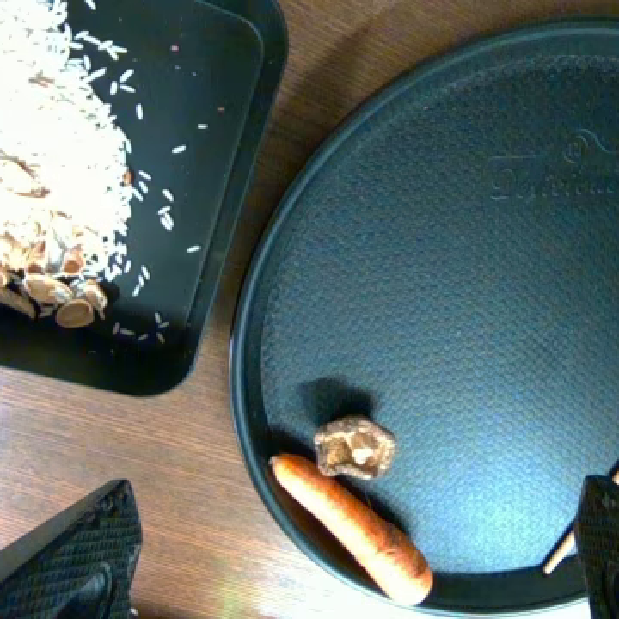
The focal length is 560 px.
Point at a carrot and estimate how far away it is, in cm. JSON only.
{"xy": [379, 544], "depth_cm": 32.7}
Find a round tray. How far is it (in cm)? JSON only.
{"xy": [542, 217], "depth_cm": 30.4}
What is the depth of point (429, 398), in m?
0.330
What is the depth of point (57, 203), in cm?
25.9
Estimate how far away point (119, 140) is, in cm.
25.7
